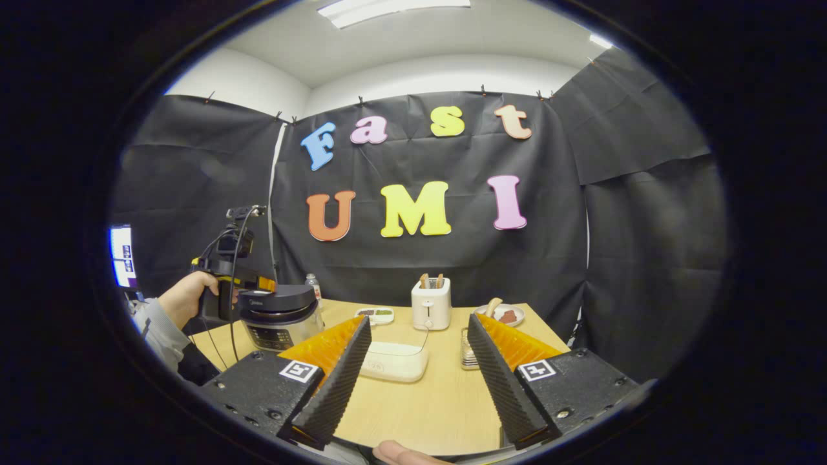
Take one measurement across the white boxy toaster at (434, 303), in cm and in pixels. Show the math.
True size ~ 13.6 cm
Endpoints: (411, 303), (451, 303)
Apparent size = 451 - 411 = 40 px
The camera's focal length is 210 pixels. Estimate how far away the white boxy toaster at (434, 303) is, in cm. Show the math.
Distance = focal length * true size / apparent size = 210 * 13.6 / 40 = 71.4 cm
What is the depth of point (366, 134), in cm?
110.6
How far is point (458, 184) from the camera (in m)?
1.019
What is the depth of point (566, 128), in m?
0.847
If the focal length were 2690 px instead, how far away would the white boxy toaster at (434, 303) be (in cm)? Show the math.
Distance = focal length * true size / apparent size = 2690 * 13.6 / 40 = 914.6 cm
